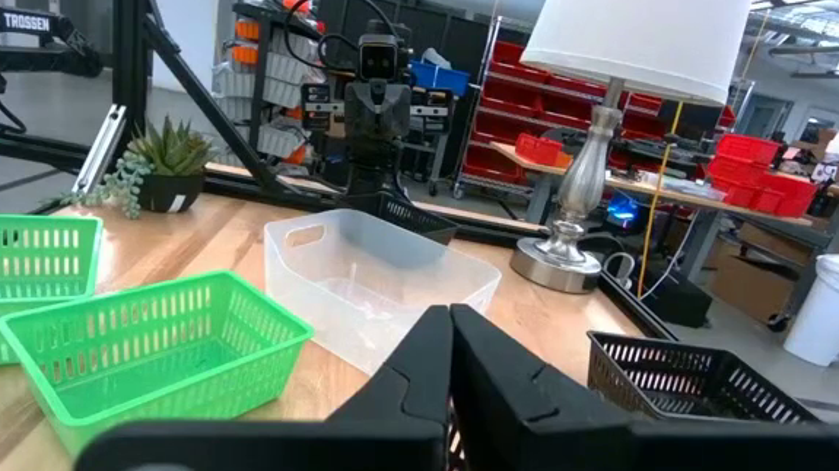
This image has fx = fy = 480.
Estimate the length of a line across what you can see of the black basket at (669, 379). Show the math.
True size ≈ 16.1 cm
Edges: (589, 371), (788, 395)
Apparent size = √((788 − 589)² + (395 − 371)²) = 200 px
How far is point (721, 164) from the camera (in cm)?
256.1
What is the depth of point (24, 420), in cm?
27.7
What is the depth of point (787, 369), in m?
2.421
